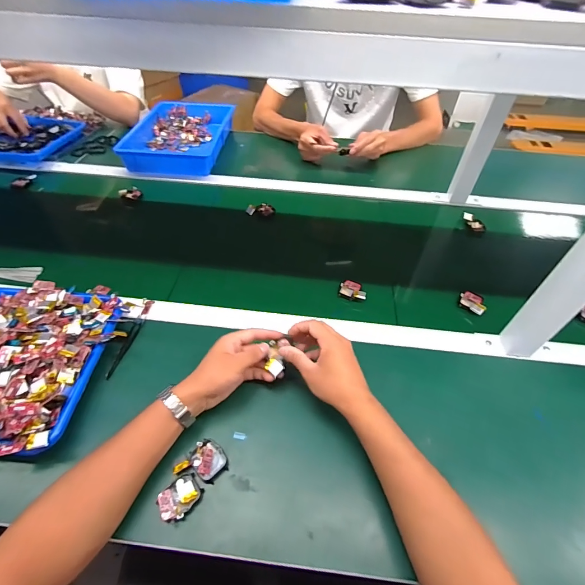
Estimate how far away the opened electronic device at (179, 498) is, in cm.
40.2
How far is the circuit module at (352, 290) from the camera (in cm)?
63.2
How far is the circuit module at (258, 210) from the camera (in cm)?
80.1
